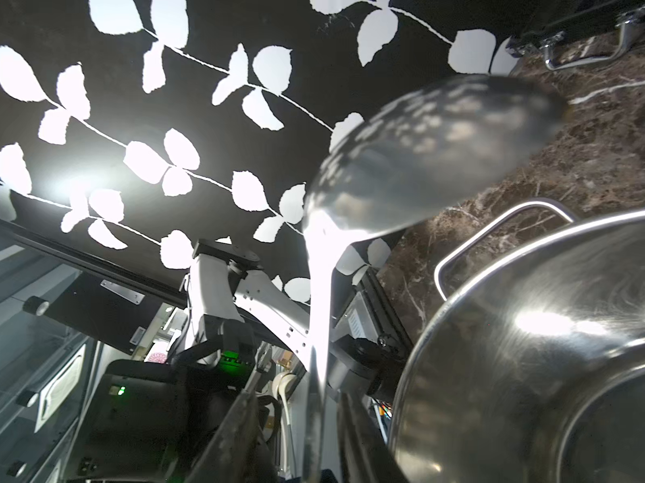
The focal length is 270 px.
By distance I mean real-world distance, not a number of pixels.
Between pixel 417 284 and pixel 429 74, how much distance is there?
37.0 centimetres

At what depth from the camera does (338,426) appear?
84 millimetres

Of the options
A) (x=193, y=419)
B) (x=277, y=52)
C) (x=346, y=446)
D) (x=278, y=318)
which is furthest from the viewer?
(x=277, y=52)

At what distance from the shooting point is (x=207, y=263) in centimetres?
41.7

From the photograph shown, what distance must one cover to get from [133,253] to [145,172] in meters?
0.194

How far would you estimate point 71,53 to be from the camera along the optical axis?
0.455 meters

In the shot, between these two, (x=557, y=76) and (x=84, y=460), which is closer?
(x=84, y=460)

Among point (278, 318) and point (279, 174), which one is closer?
point (278, 318)

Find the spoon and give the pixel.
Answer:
(433, 153)

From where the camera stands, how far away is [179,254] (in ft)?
2.044

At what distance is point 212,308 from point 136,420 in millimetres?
167

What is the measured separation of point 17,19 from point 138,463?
0.703 m

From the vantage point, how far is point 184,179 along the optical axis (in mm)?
561

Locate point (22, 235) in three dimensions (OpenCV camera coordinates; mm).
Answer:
(-690, -13, 549)

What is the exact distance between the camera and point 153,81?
1.607 feet

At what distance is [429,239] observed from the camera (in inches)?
20.83

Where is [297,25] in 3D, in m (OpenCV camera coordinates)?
(-0.047, -0.359, 0.490)

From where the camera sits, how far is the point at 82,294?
633mm
